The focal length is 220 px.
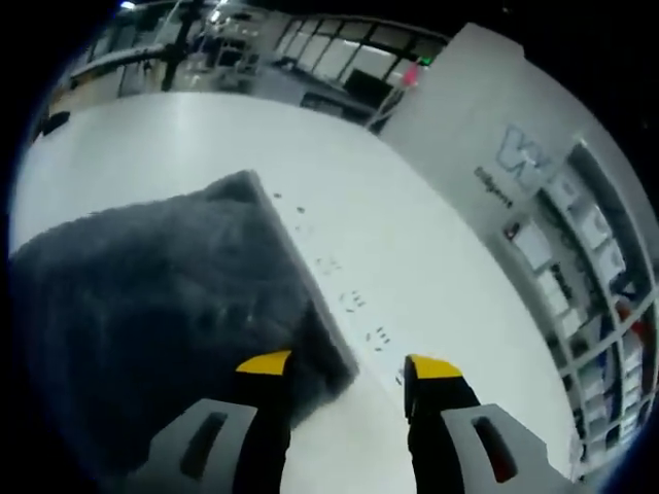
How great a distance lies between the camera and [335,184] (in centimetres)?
32.7

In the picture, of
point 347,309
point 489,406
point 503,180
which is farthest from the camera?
point 503,180

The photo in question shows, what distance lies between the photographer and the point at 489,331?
0.291 m

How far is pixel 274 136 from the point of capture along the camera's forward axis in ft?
1.139

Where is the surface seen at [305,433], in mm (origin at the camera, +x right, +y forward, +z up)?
(-23, 104, -113)

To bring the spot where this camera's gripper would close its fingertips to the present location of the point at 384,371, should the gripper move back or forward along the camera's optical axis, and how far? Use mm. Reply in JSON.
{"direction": "forward", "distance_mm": 36}

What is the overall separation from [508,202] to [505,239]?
516 millimetres

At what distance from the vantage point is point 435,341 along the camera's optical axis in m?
0.215

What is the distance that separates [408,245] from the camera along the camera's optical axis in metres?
0.318

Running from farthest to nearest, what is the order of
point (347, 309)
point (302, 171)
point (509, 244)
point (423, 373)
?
point (509, 244) → point (302, 171) → point (347, 309) → point (423, 373)

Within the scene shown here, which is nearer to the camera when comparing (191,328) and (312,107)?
(191,328)

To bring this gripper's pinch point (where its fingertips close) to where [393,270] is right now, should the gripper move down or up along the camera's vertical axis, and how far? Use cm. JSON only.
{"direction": "up", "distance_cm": 3.8}

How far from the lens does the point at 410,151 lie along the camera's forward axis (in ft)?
7.210

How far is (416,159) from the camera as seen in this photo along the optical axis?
7.154ft

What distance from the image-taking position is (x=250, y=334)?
0.101 metres

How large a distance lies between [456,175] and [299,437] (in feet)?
7.920

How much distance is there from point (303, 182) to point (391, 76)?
151.91 inches

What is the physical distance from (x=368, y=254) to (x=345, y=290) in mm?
68

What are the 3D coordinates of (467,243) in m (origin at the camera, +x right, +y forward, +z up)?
(0.328, 0.504, 0.033)

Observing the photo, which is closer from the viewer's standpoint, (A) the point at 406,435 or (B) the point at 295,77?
(A) the point at 406,435

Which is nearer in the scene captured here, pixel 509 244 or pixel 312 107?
pixel 509 244

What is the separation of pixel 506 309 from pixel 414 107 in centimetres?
250.8

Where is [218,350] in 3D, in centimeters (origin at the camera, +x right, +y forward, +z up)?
(-6.2, 9.1, -4.8)

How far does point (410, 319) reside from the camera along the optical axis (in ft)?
0.718

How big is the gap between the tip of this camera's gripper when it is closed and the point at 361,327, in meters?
0.056

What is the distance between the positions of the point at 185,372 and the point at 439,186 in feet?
8.095

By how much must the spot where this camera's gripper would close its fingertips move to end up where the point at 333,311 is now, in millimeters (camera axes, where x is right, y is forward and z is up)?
(-19, 52, 9)
